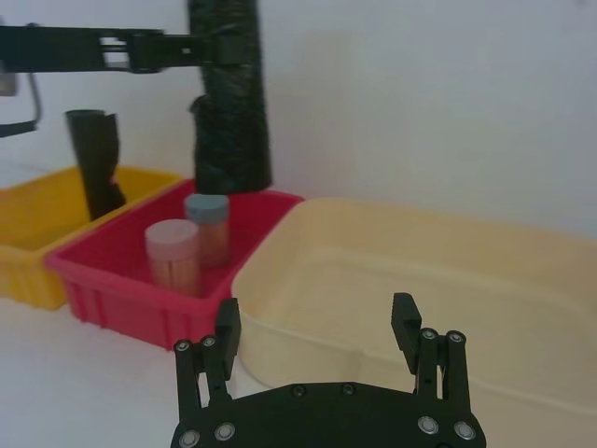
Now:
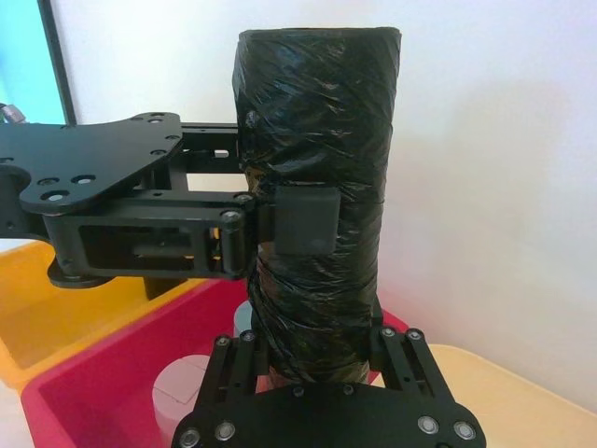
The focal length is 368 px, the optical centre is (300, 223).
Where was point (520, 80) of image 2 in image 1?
[307, 29]
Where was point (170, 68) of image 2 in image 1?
hidden
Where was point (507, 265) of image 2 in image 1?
[331, 143]
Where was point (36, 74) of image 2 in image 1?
out of view
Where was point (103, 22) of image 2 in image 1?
out of view
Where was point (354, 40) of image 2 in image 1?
out of view
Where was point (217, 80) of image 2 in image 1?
hidden
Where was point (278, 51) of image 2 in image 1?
out of view
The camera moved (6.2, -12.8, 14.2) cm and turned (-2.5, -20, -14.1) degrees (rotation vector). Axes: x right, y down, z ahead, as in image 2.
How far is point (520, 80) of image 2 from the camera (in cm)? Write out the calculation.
In image 1: (307, 29)
Lens distortion: small
Corrected for the turn = (307, 29) rotated by (2.5, 20, 14.1) degrees = (500, 13)
Shift in y = 13 − 80 = -67 px
Pixels from centre = 13 − 223 = -210 px
Depth = (focal length × move down − pixels from centre × move ahead) ÷ shift = (368 × (-12.8) − (-210) × 14.2) ÷ (-67) = (-4710.4 − (-2982)) ÷ (-67) = -1728.4 ÷ (-67) = 25.8 cm
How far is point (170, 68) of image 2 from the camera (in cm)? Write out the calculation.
In image 1: hidden, so can't triangulate
Depth by eye ≈ 49.6 cm
